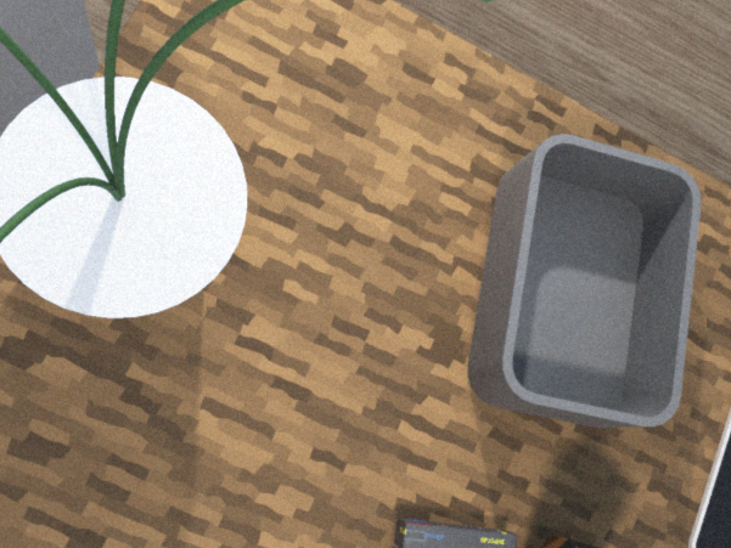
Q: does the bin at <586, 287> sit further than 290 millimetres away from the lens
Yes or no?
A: yes
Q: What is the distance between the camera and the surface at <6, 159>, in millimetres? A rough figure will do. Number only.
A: 472
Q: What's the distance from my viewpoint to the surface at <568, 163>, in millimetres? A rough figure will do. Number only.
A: 635
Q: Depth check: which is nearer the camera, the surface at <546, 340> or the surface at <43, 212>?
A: surface at <43, 212>
